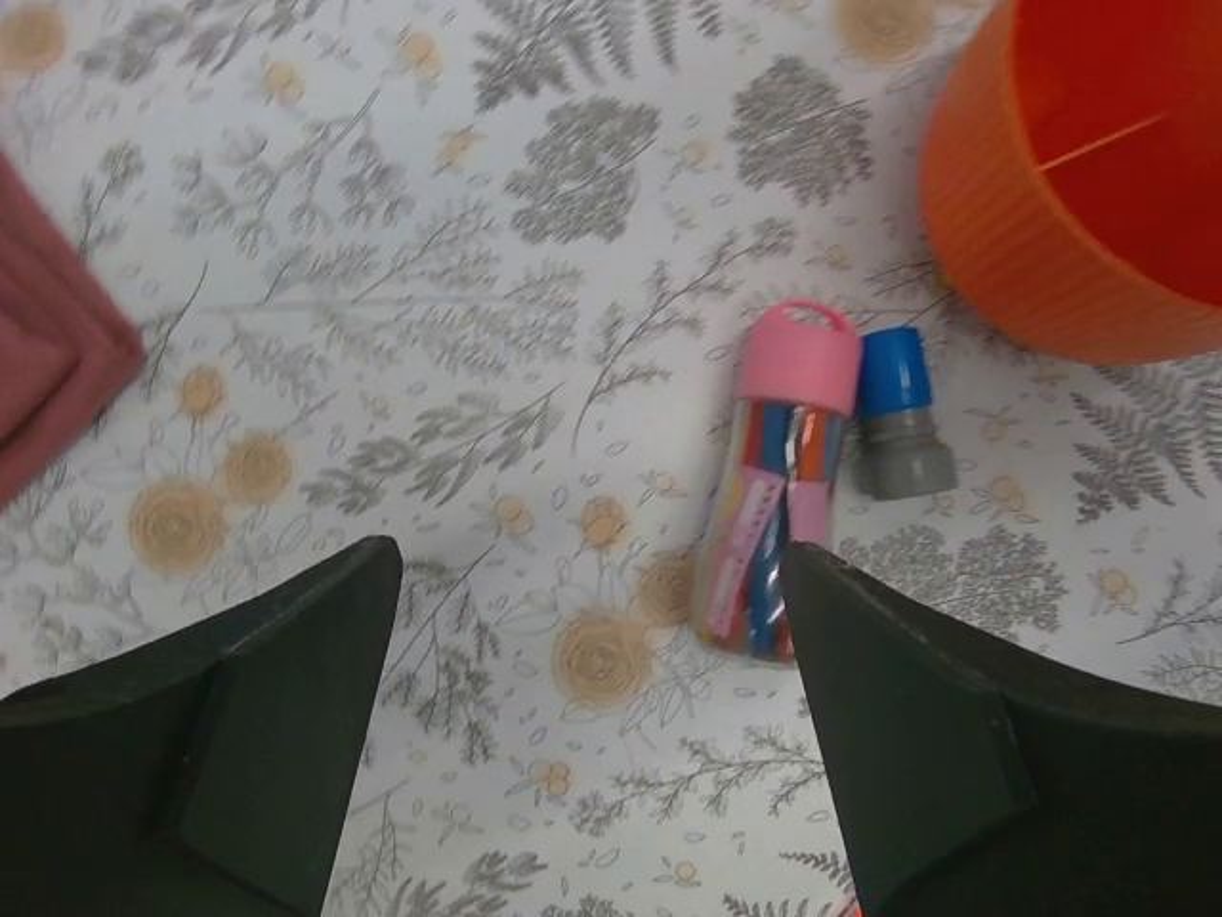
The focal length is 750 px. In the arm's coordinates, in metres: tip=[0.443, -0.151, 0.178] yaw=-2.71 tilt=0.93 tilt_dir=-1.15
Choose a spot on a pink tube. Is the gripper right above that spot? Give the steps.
Pink tube: at (774, 488)
Spot straight below the gripper: (587, 531)
Offset right in the picture ~ 0.065 m
Offset up in the picture ~ 0.017 m
Picture right, in the arm's axes = (cos(yaw), sin(yaw)) = (cos(-2.71), sin(-2.71)) = (-0.908, -0.418)
Picture up, in the arm's axes = (-sin(yaw), cos(yaw)) = (0.418, -0.908)
Move = offset right * picture right + offset up * picture up = 0.065 * (-0.908, -0.418) + 0.017 * (0.418, -0.908) = (-0.052, -0.043) m
New position = tip + move = (0.443, -0.151) + (-0.052, -0.043) = (0.391, -0.194) m
Length of the move = sqrt((-0.052)**2 + (-0.043)**2) = 0.067 m
Lined up (within 0.02 m)? 0.067 >= 0.02, so no
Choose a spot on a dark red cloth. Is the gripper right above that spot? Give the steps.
Dark red cloth: at (48, 363)
Spot straight below the gripper: (587, 531)
Offset right in the picture ~ -0.206 m
Offset up in the picture ~ 0.063 m
Picture right, in the arm's axes = (cos(yaw), sin(yaw)) = (cos(-2.71), sin(-2.71)) = (-0.908, -0.418)
Picture up, in the arm's axes = (-sin(yaw), cos(yaw)) = (0.418, -0.908)
Move = offset right * picture right + offset up * picture up = -0.206 * (-0.908, -0.418) + 0.063 * (0.418, -0.908) = (0.213, 0.029) m
New position = tip + move = (0.443, -0.151) + (0.213, 0.029) = (0.656, -0.122) m
Length of the move = sqrt(0.213**2 + 0.029**2) = 0.215 m
Lined up (within 0.02 m)? 0.215 >= 0.02, so no
